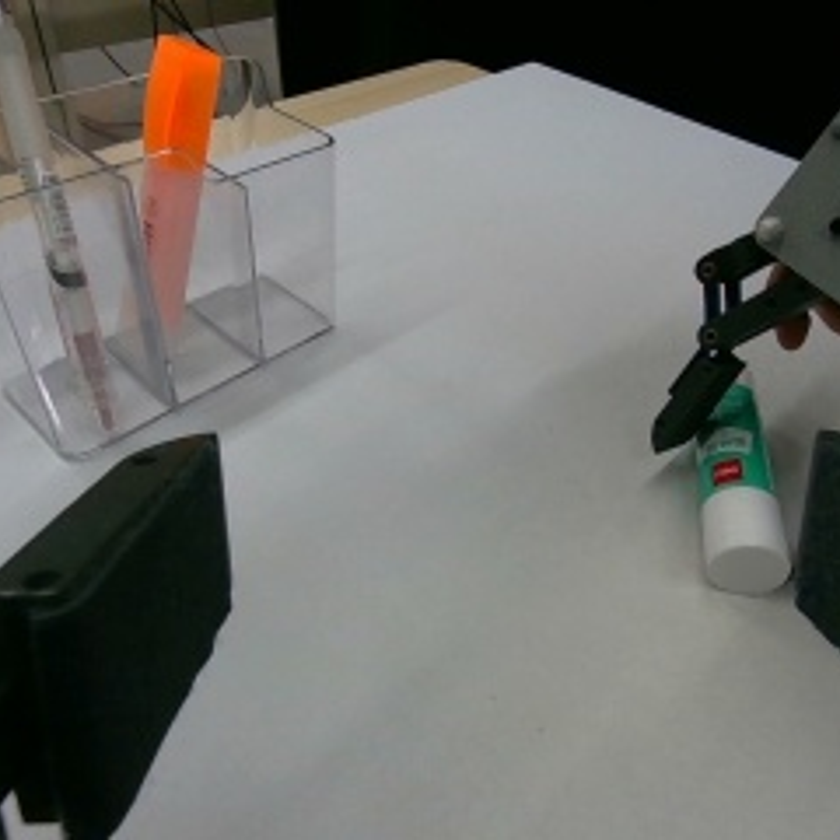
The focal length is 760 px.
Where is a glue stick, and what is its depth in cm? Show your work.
Pixel: (747, 551)
Edge pixels: (702, 494), (770, 479)
Span in the image = √((770 − 702)² + (494 − 479)²) = 70 px
True span ≈ 2.3 cm
Depth = focal length × true span ÷ span in the image = 760 × 2.3 ÷ 70 = 25.0 cm
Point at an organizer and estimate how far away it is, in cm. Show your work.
Pixel: (92, 379)
Edge pixels: (90, 90), (217, 382)
Span in the image = √((217 − 90)² + (382 − 90)²) = 318 px
True span ≈ 11.6 cm
Depth = focal length × true span ÷ span in the image = 760 × 11.6 ÷ 318 = 27.7 cm
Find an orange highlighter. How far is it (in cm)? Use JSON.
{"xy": [183, 61], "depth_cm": 25.3}
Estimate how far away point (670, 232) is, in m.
0.441
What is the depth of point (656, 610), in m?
0.247
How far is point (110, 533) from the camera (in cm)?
7.4
